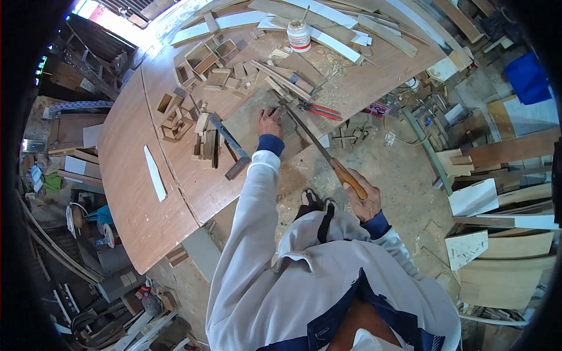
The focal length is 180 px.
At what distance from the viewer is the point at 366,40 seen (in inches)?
19.57

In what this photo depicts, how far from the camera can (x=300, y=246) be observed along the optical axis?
1.447 ft

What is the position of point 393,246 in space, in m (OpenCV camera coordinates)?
(0.245, 0.154, 0.359)

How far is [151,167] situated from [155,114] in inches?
10.58

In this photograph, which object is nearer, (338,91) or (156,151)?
(338,91)

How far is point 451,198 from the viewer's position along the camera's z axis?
1.155 meters

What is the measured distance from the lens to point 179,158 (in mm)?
655

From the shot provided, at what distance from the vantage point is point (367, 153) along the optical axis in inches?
49.70

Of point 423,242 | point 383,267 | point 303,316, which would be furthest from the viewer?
point 423,242

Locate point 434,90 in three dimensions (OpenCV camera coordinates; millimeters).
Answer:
(1256, -799, 1038)

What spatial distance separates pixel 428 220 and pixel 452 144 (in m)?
0.722

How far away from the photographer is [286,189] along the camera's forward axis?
1355 mm

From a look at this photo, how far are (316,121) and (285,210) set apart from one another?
90.7 cm

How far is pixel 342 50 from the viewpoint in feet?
1.648

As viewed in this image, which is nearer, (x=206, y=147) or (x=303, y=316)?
(x=303, y=316)

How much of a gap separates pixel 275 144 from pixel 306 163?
87.4cm

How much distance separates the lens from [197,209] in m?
0.646

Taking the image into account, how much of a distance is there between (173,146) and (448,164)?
182.1cm

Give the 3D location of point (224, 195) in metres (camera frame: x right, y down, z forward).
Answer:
(-0.240, 0.051, 0.617)

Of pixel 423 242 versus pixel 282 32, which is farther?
pixel 423 242

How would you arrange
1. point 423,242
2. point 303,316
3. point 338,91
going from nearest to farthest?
point 303,316, point 338,91, point 423,242

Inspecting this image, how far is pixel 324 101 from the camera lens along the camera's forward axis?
55.9cm

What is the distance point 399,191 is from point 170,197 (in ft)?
4.996
